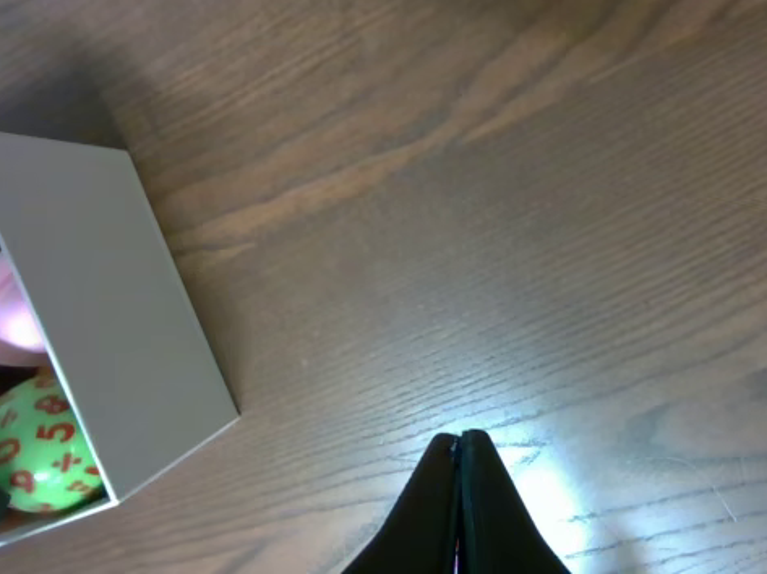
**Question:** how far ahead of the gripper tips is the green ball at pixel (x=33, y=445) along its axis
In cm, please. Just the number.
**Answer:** 11.7

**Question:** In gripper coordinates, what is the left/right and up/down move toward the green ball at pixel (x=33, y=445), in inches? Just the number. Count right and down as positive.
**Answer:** [-7.9, 4.0]

